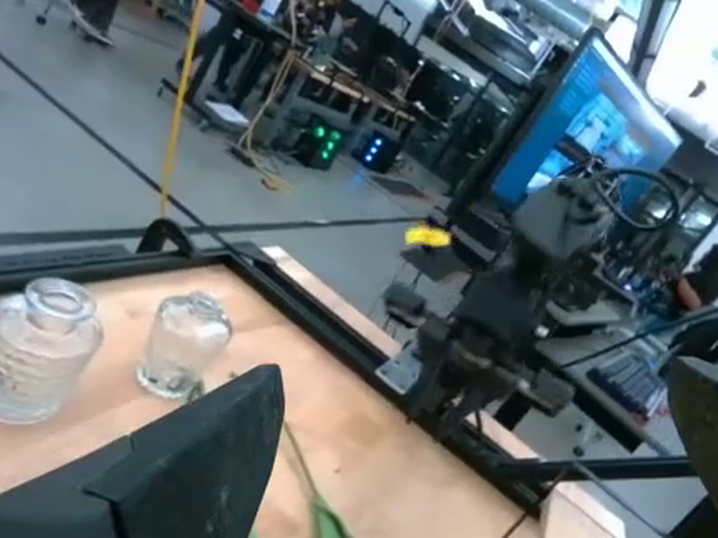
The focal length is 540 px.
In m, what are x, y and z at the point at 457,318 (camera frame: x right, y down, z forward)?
(0.085, 0.043, 0.455)

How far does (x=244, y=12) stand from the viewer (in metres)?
3.981

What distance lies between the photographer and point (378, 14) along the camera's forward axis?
4919 millimetres

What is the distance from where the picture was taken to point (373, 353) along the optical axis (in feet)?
2.585

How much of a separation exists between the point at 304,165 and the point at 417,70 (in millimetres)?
1405

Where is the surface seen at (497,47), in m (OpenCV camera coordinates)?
(1.285, -2.054, 4.919)

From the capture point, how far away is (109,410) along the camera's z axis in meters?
0.481

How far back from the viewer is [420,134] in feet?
17.745

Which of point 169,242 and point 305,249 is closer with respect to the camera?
point 169,242

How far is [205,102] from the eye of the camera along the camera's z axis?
14.544 feet

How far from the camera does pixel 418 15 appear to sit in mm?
4975

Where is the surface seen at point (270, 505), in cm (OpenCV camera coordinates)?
(-7.7, 20.8, 47.9)

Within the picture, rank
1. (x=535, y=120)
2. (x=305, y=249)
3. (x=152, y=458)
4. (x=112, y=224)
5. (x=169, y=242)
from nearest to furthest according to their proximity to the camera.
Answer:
(x=152, y=458)
(x=169, y=242)
(x=535, y=120)
(x=112, y=224)
(x=305, y=249)

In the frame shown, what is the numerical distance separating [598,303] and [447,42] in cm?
424.7

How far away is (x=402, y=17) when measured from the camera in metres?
4.968

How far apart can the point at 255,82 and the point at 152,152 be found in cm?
143.2

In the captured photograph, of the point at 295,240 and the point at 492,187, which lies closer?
the point at 492,187

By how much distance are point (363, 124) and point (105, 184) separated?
3014 millimetres

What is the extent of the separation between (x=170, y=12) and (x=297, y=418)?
18.846 ft

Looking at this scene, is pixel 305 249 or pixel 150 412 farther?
pixel 305 249

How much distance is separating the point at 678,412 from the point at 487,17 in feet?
17.832

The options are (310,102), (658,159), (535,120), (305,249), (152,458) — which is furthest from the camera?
(310,102)

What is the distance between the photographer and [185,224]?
2.860 metres
